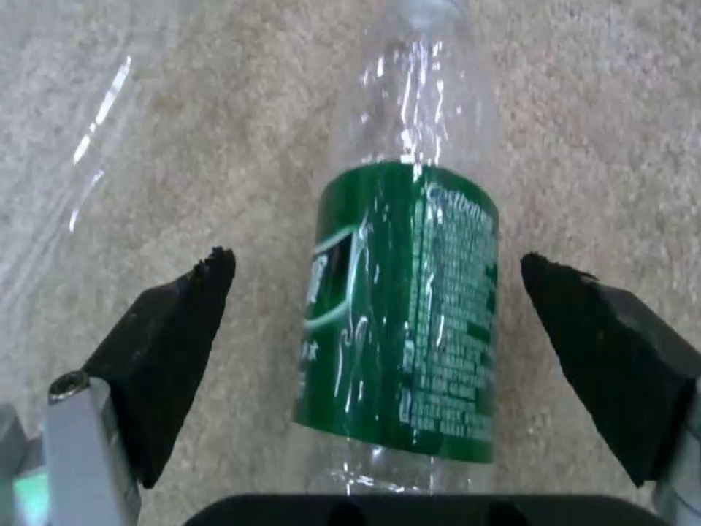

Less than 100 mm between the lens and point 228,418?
no
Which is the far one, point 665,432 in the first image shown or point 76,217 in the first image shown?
point 76,217 in the first image shown
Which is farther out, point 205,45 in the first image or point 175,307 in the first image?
point 205,45 in the first image
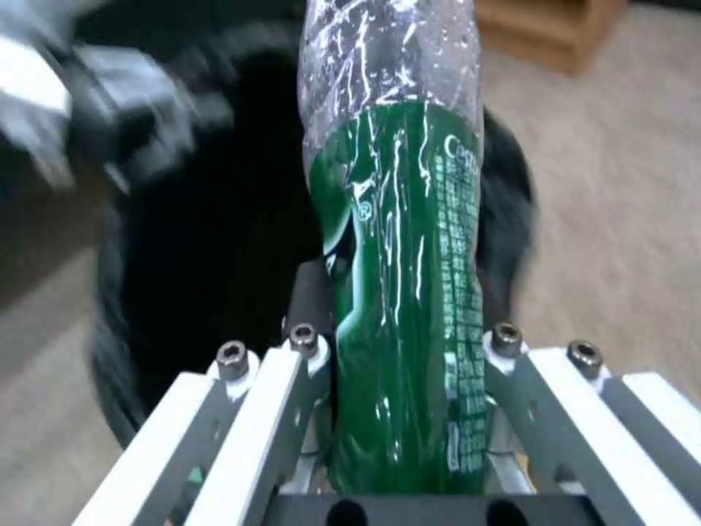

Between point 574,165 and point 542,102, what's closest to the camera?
point 574,165
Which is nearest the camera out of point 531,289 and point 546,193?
point 531,289
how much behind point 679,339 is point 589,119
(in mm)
305
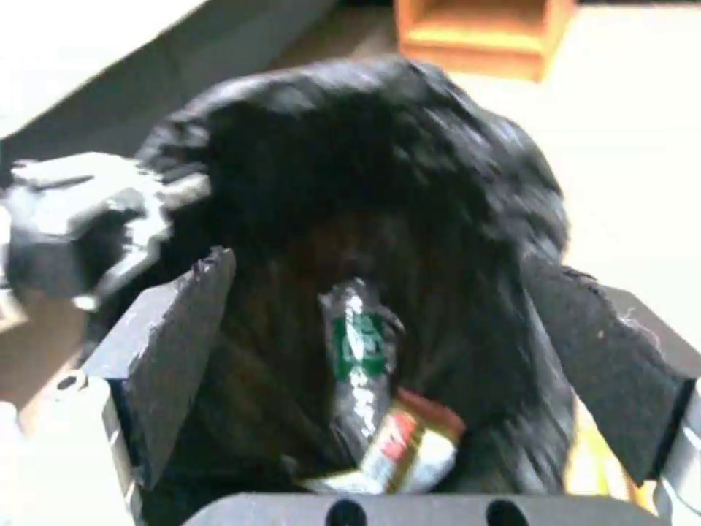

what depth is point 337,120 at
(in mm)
241
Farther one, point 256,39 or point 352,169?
point 256,39
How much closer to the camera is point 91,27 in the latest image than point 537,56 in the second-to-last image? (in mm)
451
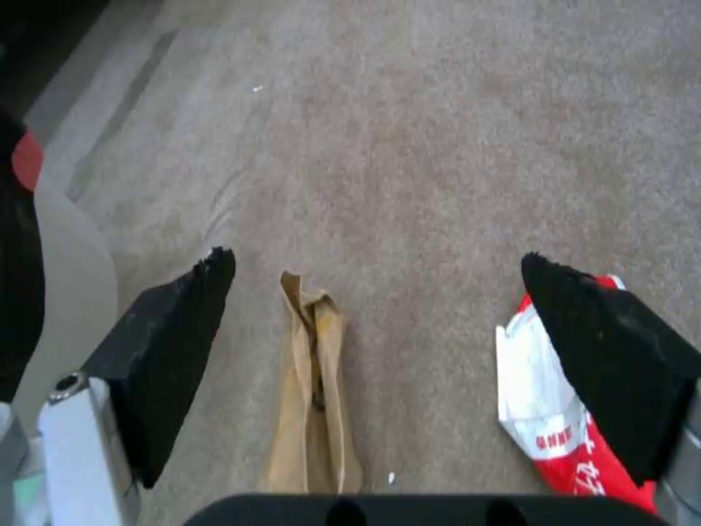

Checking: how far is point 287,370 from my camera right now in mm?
350
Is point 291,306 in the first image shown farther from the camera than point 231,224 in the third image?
no
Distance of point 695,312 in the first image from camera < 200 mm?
yes
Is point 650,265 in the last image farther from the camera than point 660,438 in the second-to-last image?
yes
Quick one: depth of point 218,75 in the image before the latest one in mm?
750
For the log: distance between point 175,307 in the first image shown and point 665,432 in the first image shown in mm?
111
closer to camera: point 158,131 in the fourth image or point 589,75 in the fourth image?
point 589,75 in the fourth image
